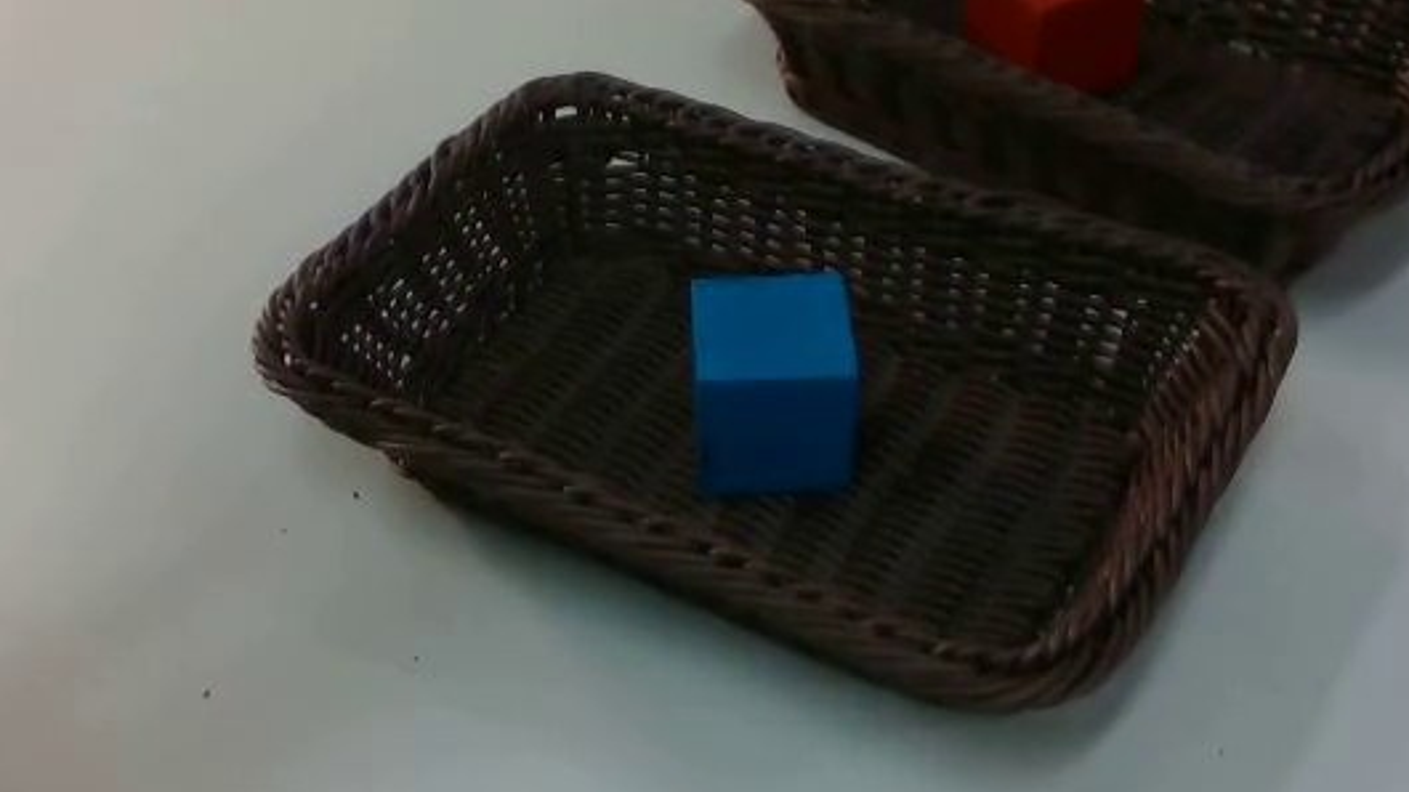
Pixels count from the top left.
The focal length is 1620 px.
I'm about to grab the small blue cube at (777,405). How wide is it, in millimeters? About 48 mm.
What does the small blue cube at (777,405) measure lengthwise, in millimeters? About 69 mm.
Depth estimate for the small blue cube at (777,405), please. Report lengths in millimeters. About 497 mm.
